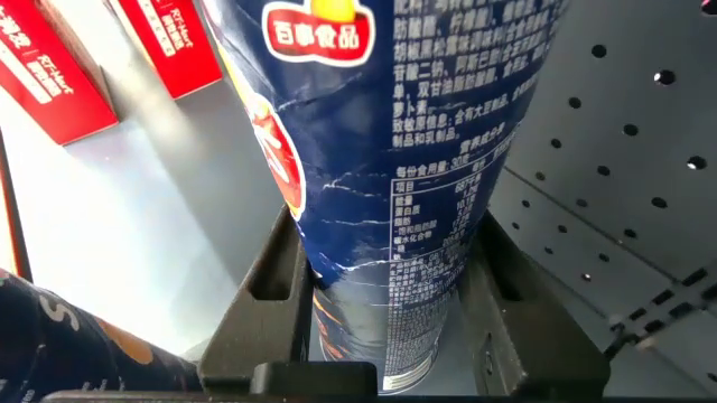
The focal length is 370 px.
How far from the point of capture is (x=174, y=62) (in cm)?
37.4

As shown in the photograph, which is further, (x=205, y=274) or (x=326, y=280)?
(x=205, y=274)

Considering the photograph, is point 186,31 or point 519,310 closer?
point 519,310

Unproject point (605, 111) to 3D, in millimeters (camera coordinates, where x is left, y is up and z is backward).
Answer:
(-99, 37, -148)

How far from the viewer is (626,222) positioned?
16.5 cm

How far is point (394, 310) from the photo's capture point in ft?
0.314

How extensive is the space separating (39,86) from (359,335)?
0.386 metres

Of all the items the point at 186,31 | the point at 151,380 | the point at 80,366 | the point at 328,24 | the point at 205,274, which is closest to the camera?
the point at 328,24

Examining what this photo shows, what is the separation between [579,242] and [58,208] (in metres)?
0.419

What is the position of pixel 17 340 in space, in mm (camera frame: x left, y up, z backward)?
(90, -36, -96)

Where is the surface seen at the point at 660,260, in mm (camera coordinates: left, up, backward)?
(-131, -25, -160)

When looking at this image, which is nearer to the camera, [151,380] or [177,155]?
[151,380]

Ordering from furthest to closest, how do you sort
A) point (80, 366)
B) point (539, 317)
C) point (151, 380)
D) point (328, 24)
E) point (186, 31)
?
point (186, 31)
point (151, 380)
point (80, 366)
point (539, 317)
point (328, 24)

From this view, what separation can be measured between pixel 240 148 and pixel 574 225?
0.976ft

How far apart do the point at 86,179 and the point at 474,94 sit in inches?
16.48

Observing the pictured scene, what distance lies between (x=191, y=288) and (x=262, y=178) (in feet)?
0.375

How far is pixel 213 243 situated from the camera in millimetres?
298

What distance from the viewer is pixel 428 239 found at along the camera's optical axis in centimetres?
7.5

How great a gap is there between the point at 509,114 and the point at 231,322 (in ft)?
0.223

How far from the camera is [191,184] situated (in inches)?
13.50

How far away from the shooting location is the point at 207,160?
0.361 m

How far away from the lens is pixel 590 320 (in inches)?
8.12

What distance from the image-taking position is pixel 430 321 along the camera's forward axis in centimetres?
11.1
